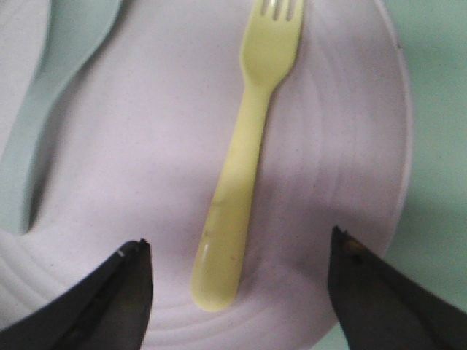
| Up/down to aim the jaws at the pale yellow fork (camera frame) | up |
| lateral correction for the cream plate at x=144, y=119 | left |
| estimated depth of the cream plate (centimeters) | 17.5 |
| forward reach from the jaw tips to the grey-green spoon (centimeters) | 8.9 |
| range to the pale yellow fork (centimeters) | 16.6 |
| gripper-frame up/down to the grey-green spoon (centimeters) | up 7.3 |
